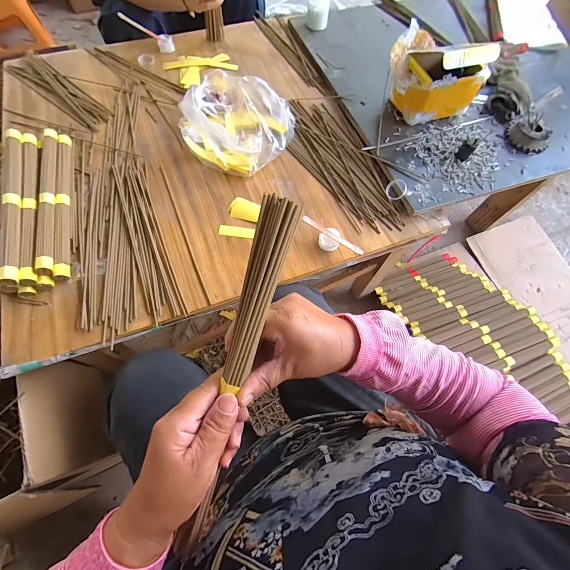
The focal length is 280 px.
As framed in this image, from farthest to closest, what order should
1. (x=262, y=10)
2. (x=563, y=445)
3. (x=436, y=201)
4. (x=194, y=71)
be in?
(x=262, y=10) > (x=194, y=71) > (x=436, y=201) > (x=563, y=445)

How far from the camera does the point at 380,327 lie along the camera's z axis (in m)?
0.271

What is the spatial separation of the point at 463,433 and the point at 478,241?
922 mm

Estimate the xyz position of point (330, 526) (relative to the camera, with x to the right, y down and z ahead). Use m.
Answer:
(0.032, 0.168, 0.196)

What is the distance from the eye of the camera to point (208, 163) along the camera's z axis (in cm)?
56.4

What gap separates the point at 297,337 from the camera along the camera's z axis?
0.755 ft

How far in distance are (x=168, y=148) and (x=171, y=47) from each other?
346 millimetres

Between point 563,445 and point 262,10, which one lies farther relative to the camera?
point 262,10

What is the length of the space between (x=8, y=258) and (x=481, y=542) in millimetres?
600

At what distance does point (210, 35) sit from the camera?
72.5 cm

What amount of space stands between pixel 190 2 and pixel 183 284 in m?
0.720

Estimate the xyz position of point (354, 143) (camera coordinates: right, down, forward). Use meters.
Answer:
(0.149, -0.304, 0.604)

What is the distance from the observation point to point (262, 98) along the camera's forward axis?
595mm

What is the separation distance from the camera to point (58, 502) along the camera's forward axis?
1.497ft

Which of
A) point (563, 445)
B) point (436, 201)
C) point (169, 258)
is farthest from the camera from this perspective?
point (436, 201)

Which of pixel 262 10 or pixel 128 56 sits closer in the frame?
pixel 128 56

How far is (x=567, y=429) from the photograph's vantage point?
23.1cm

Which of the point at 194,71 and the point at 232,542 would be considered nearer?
the point at 232,542

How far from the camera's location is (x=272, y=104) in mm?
583

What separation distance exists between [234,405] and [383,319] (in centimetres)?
16.1

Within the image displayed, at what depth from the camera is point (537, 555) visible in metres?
0.150

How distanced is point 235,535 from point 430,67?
764 mm

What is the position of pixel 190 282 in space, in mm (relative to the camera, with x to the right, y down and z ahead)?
(-157, -4, 468)
